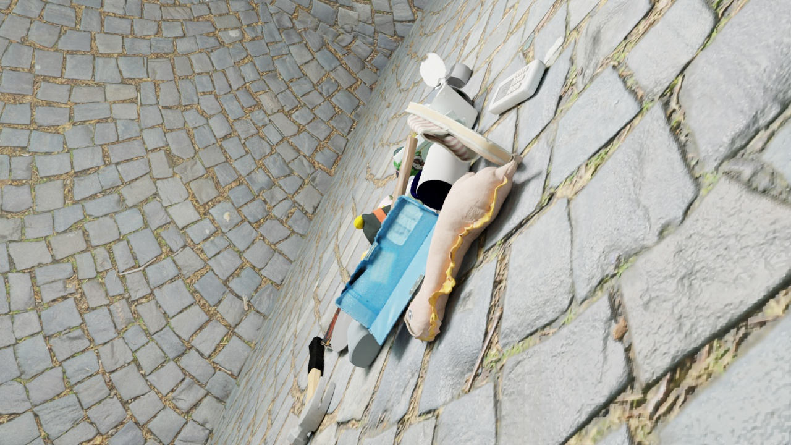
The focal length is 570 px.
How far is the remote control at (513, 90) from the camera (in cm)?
95.1
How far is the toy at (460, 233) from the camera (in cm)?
78.6
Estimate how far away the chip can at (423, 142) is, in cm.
125.2
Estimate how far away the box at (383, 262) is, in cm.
94.8
